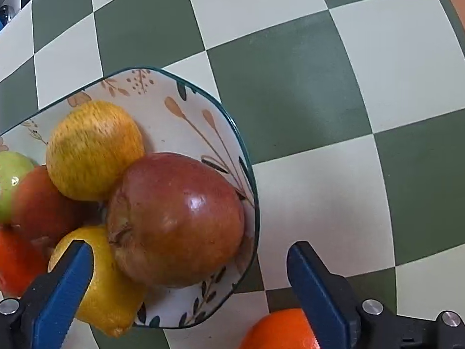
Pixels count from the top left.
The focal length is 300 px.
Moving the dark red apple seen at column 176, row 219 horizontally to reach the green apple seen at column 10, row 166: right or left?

left

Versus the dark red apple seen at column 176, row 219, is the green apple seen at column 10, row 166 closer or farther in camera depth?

farther

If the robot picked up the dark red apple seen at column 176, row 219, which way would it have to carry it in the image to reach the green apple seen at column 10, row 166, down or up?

up

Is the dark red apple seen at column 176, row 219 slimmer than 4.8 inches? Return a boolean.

true

